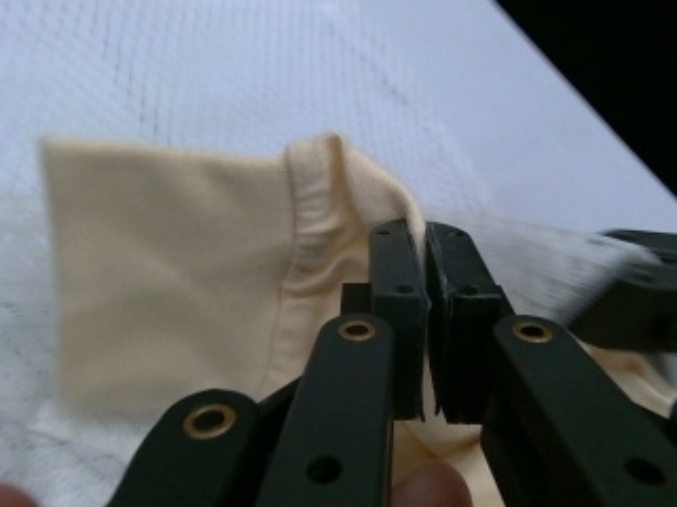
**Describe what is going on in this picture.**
A black gripper is pinching a piece of pale cream-yellow fabric that has a stitched seam. Another black gripper is partly visible at the right edge, and a fingertip shows at the bottom. The fabric is over a pale, textured covering, with a dark area in the top right corner.

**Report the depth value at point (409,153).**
Approx. 247 mm.

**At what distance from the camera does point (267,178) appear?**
Approx. 139 mm.

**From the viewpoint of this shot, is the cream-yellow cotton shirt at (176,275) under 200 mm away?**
Yes.

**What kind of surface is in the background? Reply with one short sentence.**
It is a whitish surface with a textured, mesh-like covering.

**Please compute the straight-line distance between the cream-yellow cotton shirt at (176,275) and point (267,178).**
Approx. 39 mm.

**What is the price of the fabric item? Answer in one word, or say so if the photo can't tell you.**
Unknown

